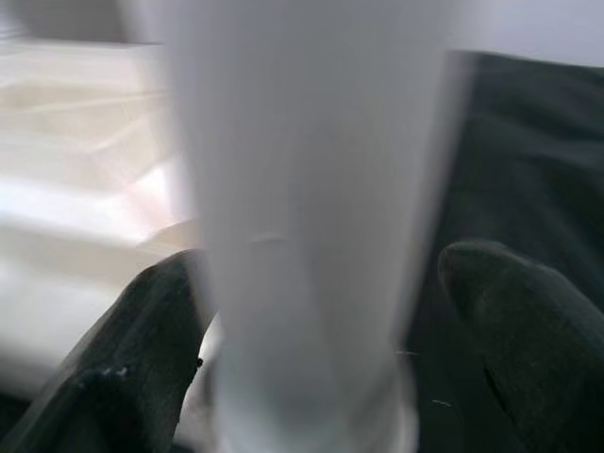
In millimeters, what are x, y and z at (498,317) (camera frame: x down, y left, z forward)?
(19, -39, 76)

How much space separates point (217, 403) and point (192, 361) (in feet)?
0.053

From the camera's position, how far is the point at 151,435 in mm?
62

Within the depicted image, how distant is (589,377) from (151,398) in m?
0.068

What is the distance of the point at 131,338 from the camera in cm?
6.2

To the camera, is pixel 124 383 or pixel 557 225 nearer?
pixel 124 383

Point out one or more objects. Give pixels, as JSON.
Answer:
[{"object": "blurred white leg", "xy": [302, 216]}]

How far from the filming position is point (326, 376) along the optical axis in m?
0.072

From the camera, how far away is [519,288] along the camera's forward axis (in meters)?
0.073

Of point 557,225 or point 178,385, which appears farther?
point 557,225

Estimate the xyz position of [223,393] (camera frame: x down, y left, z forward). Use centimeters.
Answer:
(3.7, 1.7, 8.1)

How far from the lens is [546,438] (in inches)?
2.49

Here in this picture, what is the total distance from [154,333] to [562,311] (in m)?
0.069

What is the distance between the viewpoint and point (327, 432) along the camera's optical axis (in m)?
0.076

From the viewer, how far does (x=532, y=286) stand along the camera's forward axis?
7.1 cm

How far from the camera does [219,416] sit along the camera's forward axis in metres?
0.083

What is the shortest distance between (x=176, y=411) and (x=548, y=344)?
0.214 ft
